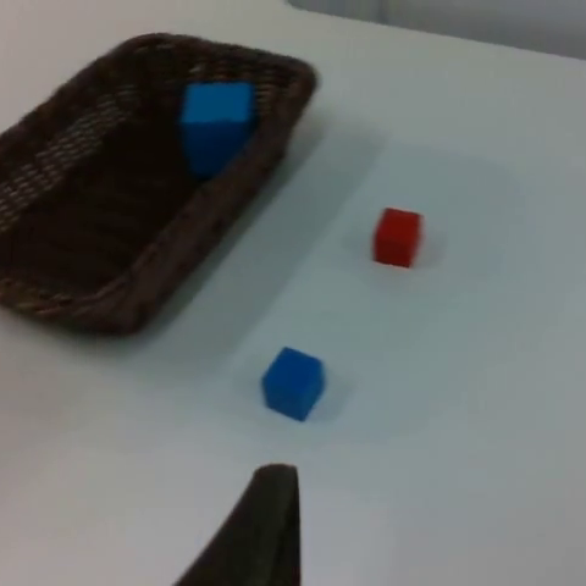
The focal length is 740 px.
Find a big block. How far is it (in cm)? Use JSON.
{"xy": [217, 121], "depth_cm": 57.3}
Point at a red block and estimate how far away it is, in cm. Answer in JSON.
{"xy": [398, 235], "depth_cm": 54.1}
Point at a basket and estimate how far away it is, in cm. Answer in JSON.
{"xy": [75, 305], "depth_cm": 45.2}
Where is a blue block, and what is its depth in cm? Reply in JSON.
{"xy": [293, 383], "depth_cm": 45.8}
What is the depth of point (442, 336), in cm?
51.4
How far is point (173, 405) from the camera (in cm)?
48.6
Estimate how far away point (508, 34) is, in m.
0.774
